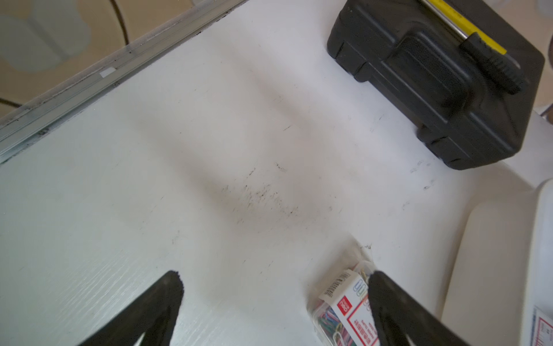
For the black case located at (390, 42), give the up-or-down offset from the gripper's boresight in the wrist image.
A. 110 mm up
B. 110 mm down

A

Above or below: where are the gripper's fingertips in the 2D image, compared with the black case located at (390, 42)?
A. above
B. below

B

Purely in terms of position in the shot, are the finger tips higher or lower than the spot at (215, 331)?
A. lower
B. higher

B

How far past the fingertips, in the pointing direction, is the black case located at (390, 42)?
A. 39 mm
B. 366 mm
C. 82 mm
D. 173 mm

D

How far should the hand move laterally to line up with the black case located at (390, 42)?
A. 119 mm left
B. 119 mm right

B

